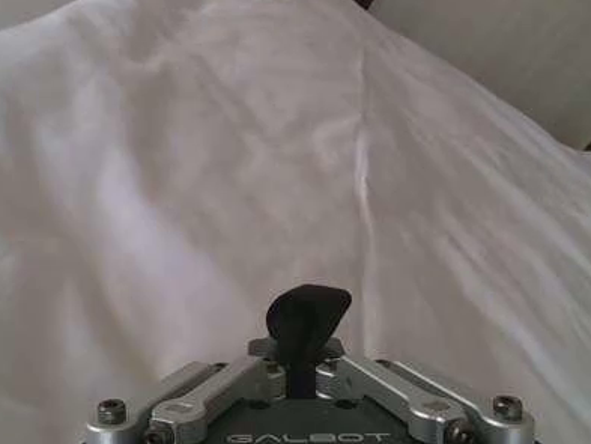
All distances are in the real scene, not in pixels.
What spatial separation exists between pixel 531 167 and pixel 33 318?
83.1 centimetres

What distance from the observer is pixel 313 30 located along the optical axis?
32.06 inches

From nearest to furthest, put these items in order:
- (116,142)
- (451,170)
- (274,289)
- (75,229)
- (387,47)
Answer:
(75,229) < (274,289) < (116,142) < (451,170) < (387,47)

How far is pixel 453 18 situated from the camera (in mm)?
3173

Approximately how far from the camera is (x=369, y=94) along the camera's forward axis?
710 mm

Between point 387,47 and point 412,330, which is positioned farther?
point 387,47

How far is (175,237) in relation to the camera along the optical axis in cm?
30.4

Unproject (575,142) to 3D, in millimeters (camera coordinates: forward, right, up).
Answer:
(3459, 1586, 455)

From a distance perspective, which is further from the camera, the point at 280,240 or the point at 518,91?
the point at 518,91

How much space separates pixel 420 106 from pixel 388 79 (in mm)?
61

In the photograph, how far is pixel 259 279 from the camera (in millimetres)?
308

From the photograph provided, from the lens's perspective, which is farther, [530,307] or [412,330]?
[530,307]

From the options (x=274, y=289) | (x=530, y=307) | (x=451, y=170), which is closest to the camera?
(x=274, y=289)

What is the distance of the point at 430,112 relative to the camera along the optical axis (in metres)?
0.84

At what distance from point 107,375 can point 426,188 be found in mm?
412

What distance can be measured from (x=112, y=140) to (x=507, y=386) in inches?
11.27

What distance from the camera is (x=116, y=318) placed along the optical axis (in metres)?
0.25

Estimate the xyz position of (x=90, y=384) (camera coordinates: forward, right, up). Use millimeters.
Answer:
(218, -76, -61)

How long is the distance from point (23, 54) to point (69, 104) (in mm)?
55

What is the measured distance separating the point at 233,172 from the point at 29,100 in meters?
0.13

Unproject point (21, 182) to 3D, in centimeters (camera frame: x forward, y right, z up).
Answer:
(27.8, -13.2, 1.9)

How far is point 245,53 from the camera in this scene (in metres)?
0.62

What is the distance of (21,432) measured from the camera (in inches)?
7.17
